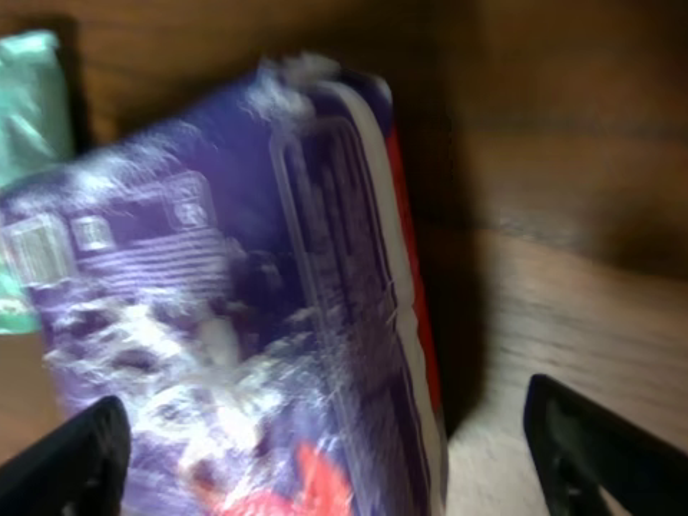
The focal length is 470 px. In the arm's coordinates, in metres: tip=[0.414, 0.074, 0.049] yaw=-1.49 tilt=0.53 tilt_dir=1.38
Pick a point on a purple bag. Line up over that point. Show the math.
Purple bag: pixel (209, 248)
Spot straight below the gripper: (340, 395)
Error right in the image ~ -0.032 m
Error up in the image ~ 0.032 m
Image right, in the arm's axes = (cos(yaw), sin(yaw)) = (cos(-1.49), sin(-1.49)) = (0.081, -0.997)
Image up, in the arm's axes = (-sin(yaw), cos(yaw)) = (0.997, 0.081)
Move = error right * image right + error up * image up = -0.032 * (0.081, -0.997) + 0.032 * (0.997, 0.081) = (0.029, 0.034) m
New position = tip + move = (0.414, 0.074) + (0.029, 0.034) = (0.443, 0.108) m
Length of the move = sqrt(0.029**2 + 0.034**2) = 0.045 m
Lined up before the move (within 0.02 m)? 0.045 >= 0.02, so no
